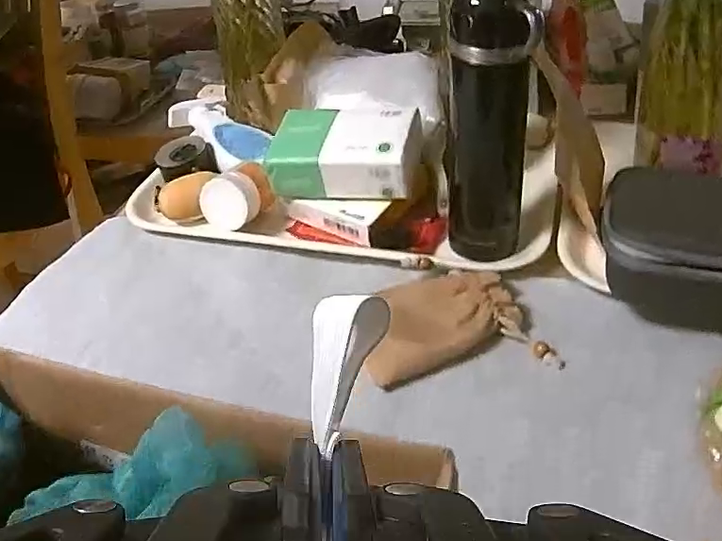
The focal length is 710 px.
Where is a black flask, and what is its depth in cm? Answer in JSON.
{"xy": [497, 30], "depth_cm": 48.9}
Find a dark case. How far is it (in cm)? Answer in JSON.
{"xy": [701, 251], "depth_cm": 47.7}
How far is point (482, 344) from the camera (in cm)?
54.4
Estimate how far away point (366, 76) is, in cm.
74.5
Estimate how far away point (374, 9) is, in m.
1.226
